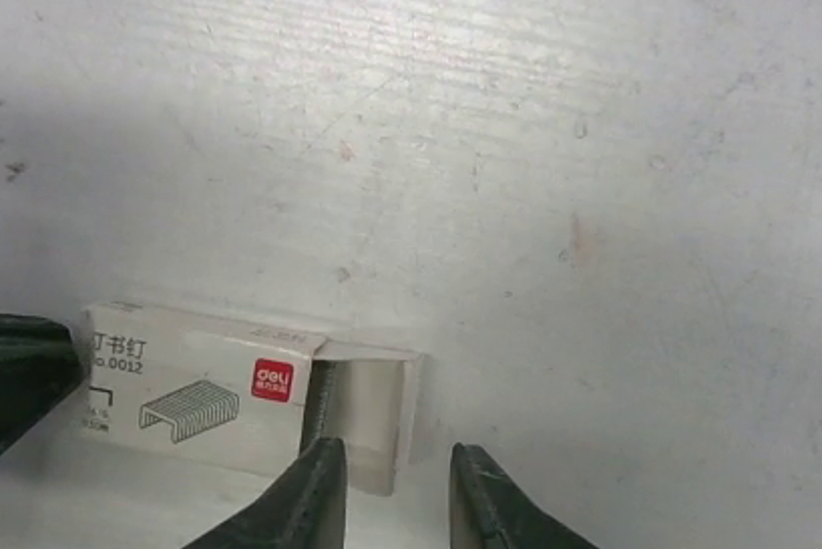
The side offset from the fingertips to the box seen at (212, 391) works out to 1.6 inches to the left.
